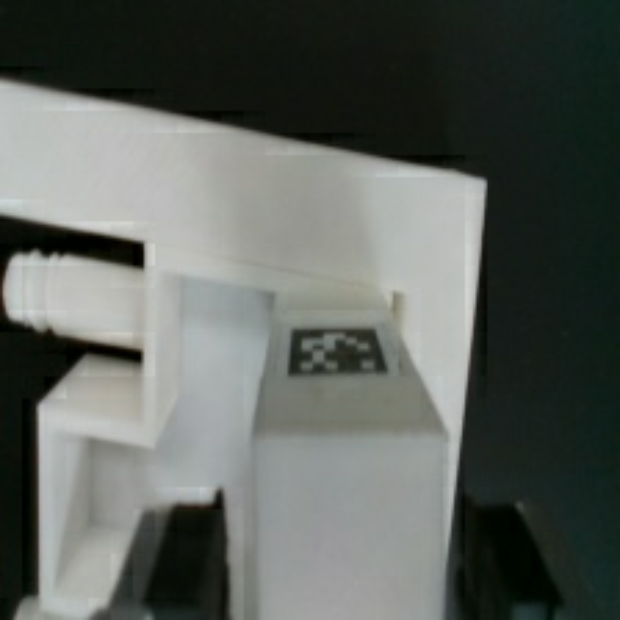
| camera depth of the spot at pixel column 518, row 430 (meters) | 0.162 |
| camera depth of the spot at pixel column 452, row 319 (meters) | 0.126 |
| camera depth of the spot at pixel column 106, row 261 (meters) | 0.152 |
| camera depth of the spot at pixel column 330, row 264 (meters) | 0.124 |
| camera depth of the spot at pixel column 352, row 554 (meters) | 0.069 |
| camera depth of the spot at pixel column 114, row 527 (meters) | 0.163 |
